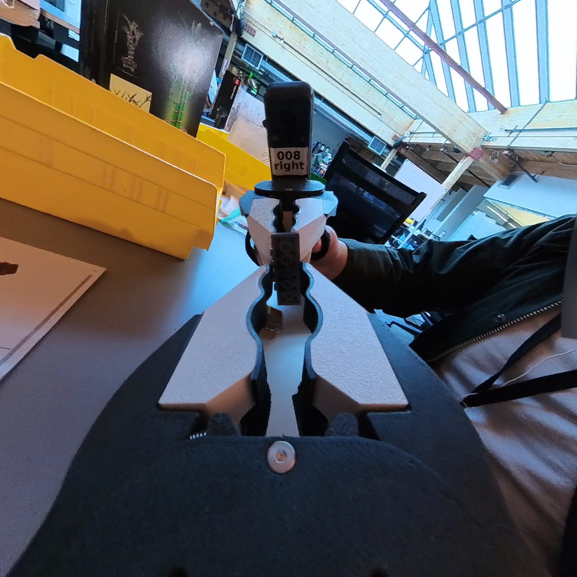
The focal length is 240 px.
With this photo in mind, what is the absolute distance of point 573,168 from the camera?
14.173 feet

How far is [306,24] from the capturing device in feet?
14.946

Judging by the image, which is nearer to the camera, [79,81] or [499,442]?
[499,442]

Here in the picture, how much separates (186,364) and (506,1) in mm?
7164

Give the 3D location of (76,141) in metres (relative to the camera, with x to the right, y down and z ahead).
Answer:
(-0.179, -0.124, 0.204)

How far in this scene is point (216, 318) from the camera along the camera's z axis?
93 mm

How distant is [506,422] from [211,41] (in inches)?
28.87

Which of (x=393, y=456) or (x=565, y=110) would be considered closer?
(x=393, y=456)

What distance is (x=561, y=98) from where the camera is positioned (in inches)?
167.60

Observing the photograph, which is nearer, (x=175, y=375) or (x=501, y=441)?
(x=175, y=375)

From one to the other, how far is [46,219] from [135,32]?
326mm

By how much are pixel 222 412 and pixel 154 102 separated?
55.1 cm

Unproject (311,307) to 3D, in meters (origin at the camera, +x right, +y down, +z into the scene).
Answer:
(0.010, 0.008, 0.101)

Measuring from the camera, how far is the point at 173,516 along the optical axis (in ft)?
0.140

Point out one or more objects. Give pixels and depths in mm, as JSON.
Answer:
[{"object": "dark grey brick", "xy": [286, 272], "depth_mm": 144}, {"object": "bins", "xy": [103, 175], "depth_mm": 223}, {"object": "grey table", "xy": [131, 312], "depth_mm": 201}]

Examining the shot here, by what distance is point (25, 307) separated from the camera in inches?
6.41

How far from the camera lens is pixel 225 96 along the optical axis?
1.151 m

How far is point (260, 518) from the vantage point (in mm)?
42
